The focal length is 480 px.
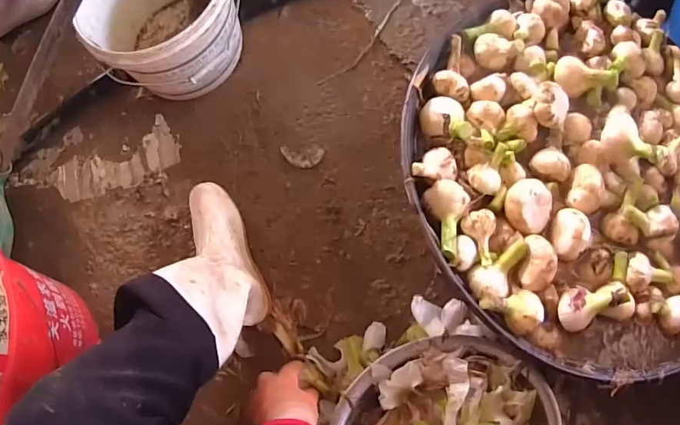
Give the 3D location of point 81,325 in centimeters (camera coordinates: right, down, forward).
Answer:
(-41.3, 18.8, 66.9)

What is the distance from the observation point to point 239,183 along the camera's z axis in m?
0.80

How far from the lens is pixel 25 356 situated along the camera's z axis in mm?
502

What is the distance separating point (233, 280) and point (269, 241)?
143 mm

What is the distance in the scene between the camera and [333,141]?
0.82m

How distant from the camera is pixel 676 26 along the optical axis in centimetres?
78.0

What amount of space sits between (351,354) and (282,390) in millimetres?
133

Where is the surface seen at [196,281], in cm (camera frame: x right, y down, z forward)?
(-18.2, 9.0, 58.5)

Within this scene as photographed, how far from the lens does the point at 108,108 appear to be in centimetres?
87.9

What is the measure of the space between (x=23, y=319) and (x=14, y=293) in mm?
36

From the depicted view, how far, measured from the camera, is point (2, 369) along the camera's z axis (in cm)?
46.1

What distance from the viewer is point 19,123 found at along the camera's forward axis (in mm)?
687

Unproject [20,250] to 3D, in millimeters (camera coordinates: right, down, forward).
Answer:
(-643, 88, 801)

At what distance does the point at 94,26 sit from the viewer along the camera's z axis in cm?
69.1

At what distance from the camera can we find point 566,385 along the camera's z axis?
692mm
